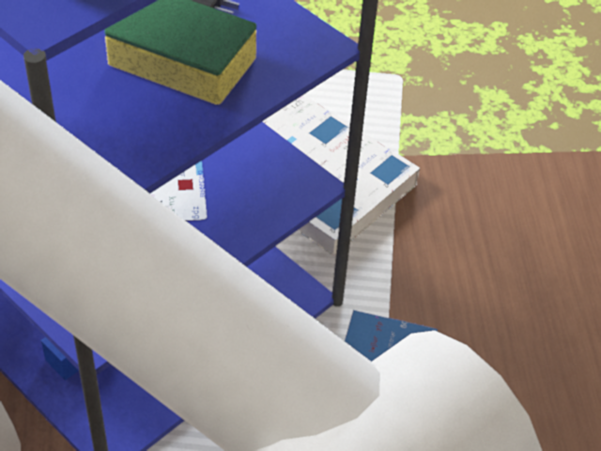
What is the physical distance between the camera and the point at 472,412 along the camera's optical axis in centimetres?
53.7

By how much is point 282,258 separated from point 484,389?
78.5 centimetres

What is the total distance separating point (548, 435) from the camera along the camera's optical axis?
1.195 metres

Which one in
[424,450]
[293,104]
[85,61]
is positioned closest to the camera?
[424,450]

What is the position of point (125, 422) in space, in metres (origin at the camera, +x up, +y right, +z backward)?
(-0.197, -0.176, -1.172)

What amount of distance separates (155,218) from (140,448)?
2.130 ft

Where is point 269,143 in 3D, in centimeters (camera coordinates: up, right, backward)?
(8.4, -3.2, -118.8)

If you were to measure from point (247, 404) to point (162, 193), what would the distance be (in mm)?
625

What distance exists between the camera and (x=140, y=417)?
1.176 meters

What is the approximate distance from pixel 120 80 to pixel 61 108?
0.057m

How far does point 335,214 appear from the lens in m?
1.339

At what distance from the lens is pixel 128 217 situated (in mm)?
543

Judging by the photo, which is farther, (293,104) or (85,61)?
(293,104)

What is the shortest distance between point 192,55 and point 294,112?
50.9 centimetres

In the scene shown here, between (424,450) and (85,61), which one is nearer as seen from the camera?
(424,450)

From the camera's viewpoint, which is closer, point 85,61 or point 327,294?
point 85,61

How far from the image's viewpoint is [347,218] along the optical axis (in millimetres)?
1178

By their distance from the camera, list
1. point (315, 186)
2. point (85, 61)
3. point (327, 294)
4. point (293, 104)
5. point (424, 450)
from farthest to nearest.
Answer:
1. point (293, 104)
2. point (327, 294)
3. point (315, 186)
4. point (85, 61)
5. point (424, 450)

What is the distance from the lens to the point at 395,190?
4.525ft

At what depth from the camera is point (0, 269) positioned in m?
0.550

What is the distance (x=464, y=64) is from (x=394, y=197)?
154.3cm

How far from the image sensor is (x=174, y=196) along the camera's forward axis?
1.133 m

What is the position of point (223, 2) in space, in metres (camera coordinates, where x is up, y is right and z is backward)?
(0.198, -0.069, -1.038)
